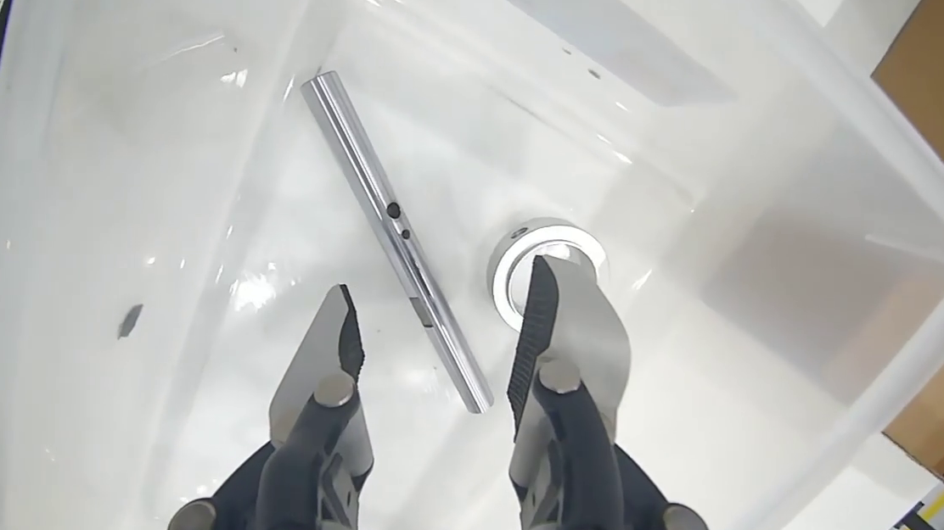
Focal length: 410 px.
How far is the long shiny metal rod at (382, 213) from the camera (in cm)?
18.2
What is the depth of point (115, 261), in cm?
16.2
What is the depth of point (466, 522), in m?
0.24
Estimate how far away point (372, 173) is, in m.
0.16
